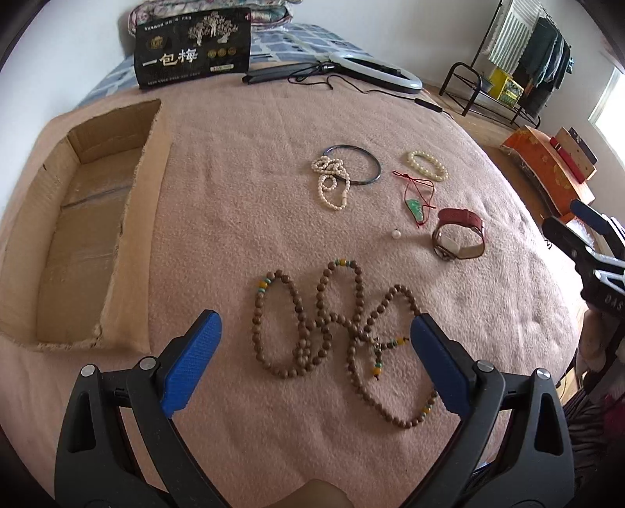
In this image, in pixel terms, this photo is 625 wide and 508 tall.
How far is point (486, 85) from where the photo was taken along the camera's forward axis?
4.007ft

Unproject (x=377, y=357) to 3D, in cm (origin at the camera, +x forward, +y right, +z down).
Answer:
(16.2, 4.8, 8.3)

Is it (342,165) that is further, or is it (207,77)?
(207,77)

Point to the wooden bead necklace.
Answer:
(327, 337)

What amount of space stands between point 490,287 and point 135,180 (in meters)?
0.35

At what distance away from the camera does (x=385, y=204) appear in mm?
241

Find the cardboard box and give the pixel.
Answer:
[84, 219]

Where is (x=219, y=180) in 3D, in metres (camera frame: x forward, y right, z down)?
(0.224, -0.095, -0.066)

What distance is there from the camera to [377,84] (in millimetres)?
435

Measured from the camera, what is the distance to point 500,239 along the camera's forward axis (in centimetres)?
25.3

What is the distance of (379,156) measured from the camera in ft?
0.94

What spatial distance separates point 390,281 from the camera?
0.20 m

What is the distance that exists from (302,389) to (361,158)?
0.25 metres

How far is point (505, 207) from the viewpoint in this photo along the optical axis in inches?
11.93

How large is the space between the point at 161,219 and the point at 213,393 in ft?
0.51

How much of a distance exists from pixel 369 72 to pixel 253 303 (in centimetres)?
51.9

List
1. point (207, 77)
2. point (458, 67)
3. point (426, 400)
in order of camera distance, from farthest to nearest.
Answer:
point (458, 67) → point (207, 77) → point (426, 400)

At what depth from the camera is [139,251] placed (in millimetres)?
139

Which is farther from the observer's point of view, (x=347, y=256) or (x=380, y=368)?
(x=347, y=256)
